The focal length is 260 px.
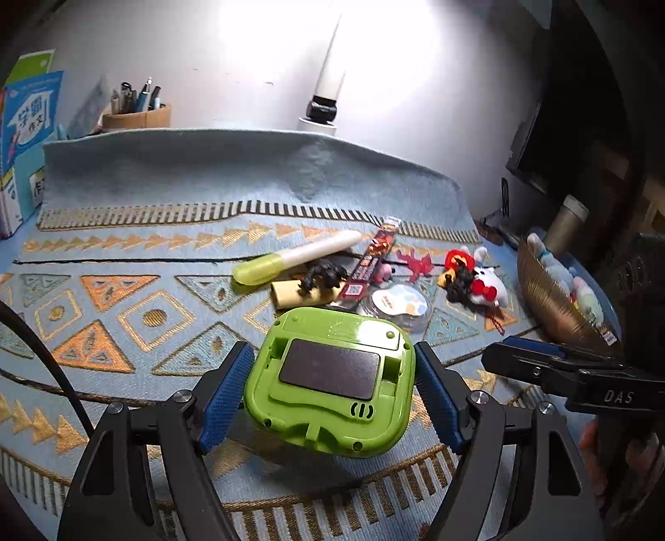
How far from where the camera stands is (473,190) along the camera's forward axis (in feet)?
1.516

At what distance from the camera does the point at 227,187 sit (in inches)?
10.21

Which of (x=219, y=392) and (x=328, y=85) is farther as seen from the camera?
(x=328, y=85)

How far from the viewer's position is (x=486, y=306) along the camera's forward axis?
269 mm

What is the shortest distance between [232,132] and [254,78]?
0.122 m

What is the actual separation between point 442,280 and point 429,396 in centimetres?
20.9

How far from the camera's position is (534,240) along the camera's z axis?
0.252 m

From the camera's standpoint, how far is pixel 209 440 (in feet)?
0.201

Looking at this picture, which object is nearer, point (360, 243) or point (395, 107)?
point (360, 243)

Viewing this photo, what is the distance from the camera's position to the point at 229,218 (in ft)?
0.805

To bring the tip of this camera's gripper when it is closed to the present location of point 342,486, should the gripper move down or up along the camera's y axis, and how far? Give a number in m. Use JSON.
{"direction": "down", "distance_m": 0.077}

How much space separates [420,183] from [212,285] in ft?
1.082

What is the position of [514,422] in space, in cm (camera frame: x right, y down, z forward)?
(6.0, 4.7, 5.6)

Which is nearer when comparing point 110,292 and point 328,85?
point 110,292

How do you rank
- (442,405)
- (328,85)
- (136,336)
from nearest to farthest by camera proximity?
(442,405) → (136,336) → (328,85)

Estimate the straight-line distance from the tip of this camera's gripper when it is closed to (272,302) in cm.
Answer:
7.7

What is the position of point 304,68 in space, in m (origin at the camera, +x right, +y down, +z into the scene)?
(-0.033, -0.278, 0.256)

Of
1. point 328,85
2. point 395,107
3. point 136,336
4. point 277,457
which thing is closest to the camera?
point 277,457

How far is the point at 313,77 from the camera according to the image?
26.8 cm

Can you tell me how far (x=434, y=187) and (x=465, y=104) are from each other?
18.4 cm

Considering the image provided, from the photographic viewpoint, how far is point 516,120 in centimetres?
36.3

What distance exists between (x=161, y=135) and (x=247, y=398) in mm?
251

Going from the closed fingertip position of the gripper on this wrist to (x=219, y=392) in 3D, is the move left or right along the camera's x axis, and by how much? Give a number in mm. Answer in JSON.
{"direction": "left", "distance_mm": 38}

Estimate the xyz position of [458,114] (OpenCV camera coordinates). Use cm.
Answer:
(22.9, -29.0, 34.4)

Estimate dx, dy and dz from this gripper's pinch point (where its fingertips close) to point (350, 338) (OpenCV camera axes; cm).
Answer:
(0.9, -0.9, -2.4)

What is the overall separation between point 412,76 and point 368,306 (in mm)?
357

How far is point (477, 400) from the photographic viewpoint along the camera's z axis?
0.067m
